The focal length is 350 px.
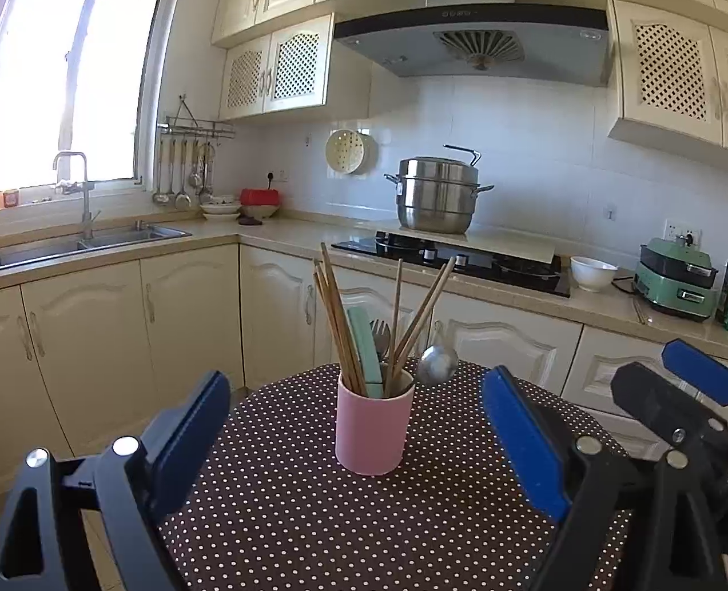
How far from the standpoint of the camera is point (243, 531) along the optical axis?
0.875 feet

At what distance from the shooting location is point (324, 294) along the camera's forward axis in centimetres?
38.5

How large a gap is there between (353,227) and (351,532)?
1.479 metres

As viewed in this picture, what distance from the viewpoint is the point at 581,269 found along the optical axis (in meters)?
0.869

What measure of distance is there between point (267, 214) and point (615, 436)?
1.827m

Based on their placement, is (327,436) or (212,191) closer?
(327,436)

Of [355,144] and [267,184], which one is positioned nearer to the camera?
[355,144]

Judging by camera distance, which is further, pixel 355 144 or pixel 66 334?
pixel 355 144

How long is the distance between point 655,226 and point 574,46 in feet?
2.388

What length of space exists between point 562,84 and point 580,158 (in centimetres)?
30.6

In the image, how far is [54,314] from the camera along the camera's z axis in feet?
2.413

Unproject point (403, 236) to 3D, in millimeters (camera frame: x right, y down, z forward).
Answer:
(136, -202, 1192)

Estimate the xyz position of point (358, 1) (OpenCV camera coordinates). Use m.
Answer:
(-0.014, -1.145, 1.020)

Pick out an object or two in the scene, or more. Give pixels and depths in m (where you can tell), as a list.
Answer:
- black hob (461, 256)
- steel steamer pot (437, 196): 1.089 m
- pink cup (374, 427): 0.344 m
- metal spoon (437, 364): 0.343 m
- mint-green handle (365, 350): 0.392 m
- white bowl (593, 273): 0.840 m

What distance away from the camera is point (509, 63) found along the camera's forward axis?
103.0 cm

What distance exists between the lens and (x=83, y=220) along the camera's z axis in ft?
3.546

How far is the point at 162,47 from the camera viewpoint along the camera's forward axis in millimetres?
1212

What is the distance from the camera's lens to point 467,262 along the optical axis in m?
0.991
